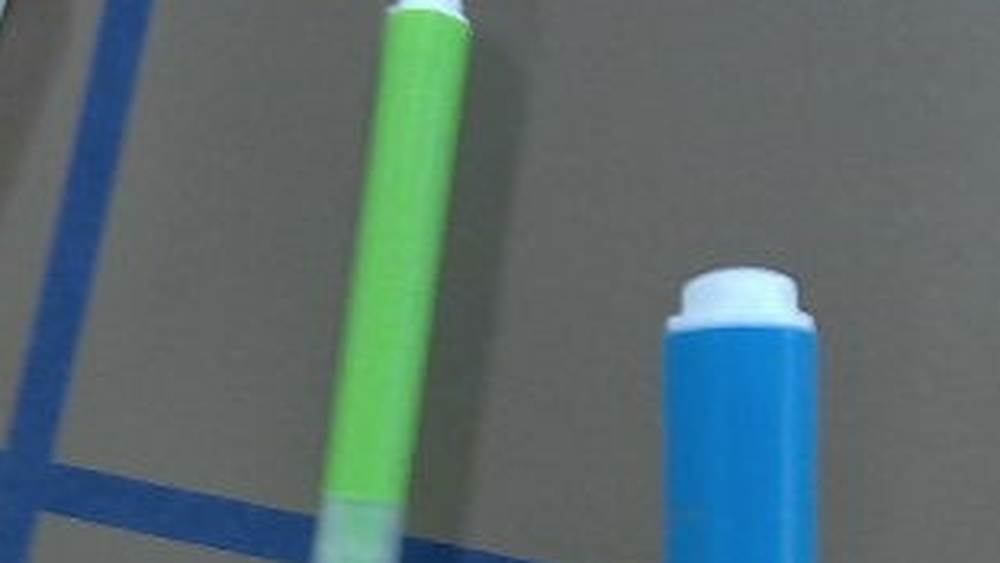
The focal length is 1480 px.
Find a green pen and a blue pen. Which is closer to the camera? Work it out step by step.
Green pen: at (422, 82), depth: about 27.3 cm
Blue pen: at (744, 345), depth: about 13.4 cm
Comparison: 13.4 < 27.3
Closer: blue pen
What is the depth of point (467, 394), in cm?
28.2
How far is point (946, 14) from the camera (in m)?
0.277
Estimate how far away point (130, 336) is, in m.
0.290
